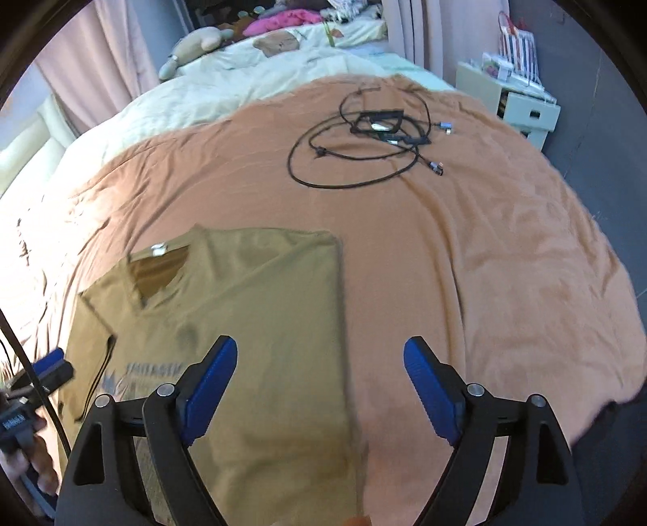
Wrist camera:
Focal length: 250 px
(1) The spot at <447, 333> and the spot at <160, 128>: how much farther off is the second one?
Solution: From the camera, the spot at <160, 128> is more distant than the spot at <447, 333> by 0.261 m.
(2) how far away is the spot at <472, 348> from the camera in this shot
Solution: From the lens, the spot at <472, 348> is about 0.217 m away.
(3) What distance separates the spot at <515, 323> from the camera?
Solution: In this image, the depth of the spot at <515, 323> is roughly 0.216 m.
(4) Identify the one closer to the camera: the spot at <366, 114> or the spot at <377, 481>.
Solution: Of the spot at <366, 114> and the spot at <377, 481>, the lower depth value goes to the spot at <377, 481>.
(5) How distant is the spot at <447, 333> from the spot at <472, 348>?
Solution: Measured point to point, the spot at <472, 348> and the spot at <447, 333> are 0.032 m apart.
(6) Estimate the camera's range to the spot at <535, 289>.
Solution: Measured from the camera, the spot at <535, 289> is 0.226 m away.
